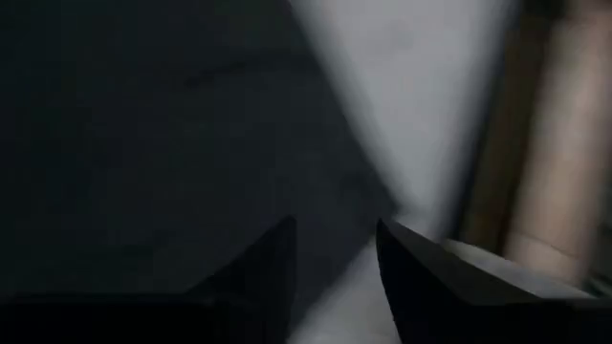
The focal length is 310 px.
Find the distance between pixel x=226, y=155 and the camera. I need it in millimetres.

195 millimetres.

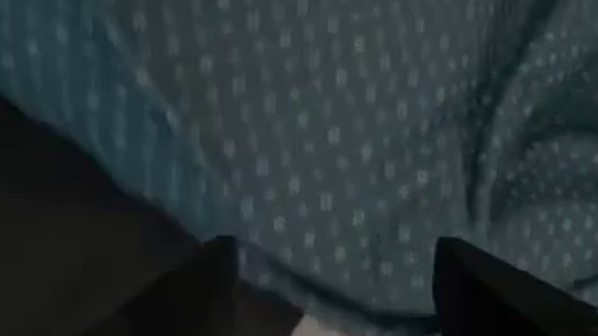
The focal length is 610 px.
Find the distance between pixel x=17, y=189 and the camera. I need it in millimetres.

219 millimetres.

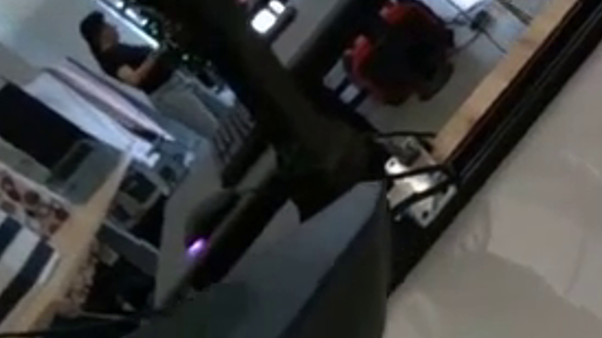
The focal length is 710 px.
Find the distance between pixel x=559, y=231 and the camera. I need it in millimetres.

545 millimetres.

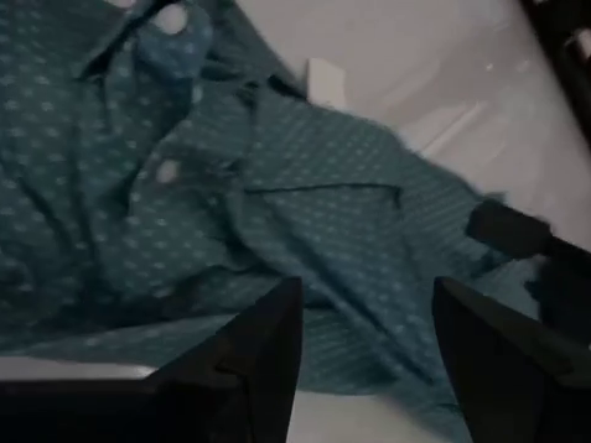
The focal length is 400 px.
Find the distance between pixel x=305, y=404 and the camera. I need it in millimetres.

282 millimetres.

